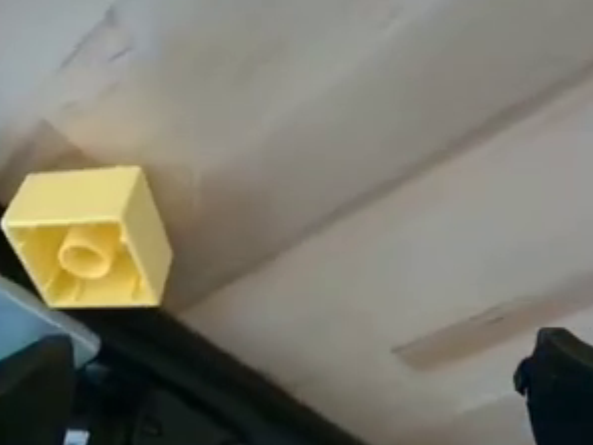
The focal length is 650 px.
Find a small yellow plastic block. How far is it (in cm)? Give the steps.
Pixel: (90, 238)
Edges: (11, 241), (167, 235)
Apparent size = sqrt((167 - 11)^2 + (241 - 235)^2) = 156 px
Physical size ≈ 3.9 cm
Depth = focal length * physical size / apparent size = 650 * 3.9 / 156 = 16.2 cm
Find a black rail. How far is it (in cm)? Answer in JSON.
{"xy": [250, 410], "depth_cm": 21.4}
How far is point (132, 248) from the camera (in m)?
0.15
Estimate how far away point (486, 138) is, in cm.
14.5
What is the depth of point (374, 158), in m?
0.15
